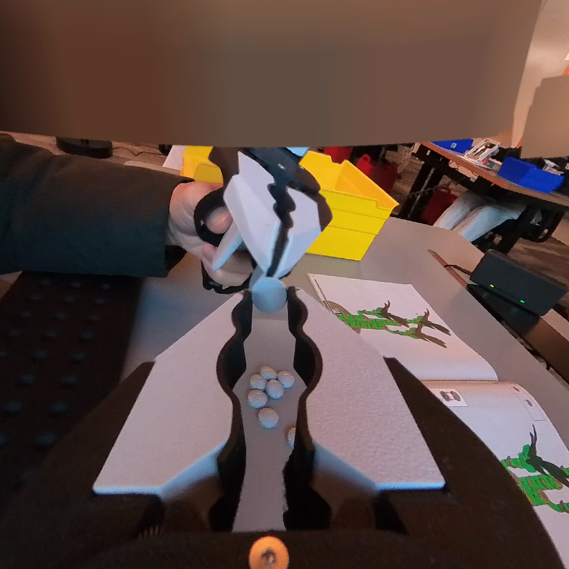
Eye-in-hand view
Tell me how far into the scene the spot at x=373, y=546 sits, measured from the camera. Report lengths in inches. The spot at x=373, y=546 sits about 1.9 inches away.
In this picture, how far from the camera is the spot at x=259, y=521? Report lengths in inches. About 7.5 inches.
What's the range from the camera to the spot at x=31, y=462? Report lengths in inches. Close to 6.5 inches.
Tell me the distance between the camera and the spot at x=28, y=231. Report lengths in inches. It's 11.3 inches away.
Find the real distance, not the image one, between the spot at x=270, y=384 and the spot at x=501, y=426. Report lengths in inches. My estimate is 8.5 inches.
Along the viewing direction, how far away is the spot at x=501, y=426? Report lengths in inches. 12.0 inches, roughly.
Give me the depth of the spot at x=270, y=384. Report lengths in inches. That's 10.9 inches.
Estimate how far from the lens the spot at x=367, y=494 is. Report lengths in inches. Estimated at 2.4 inches.
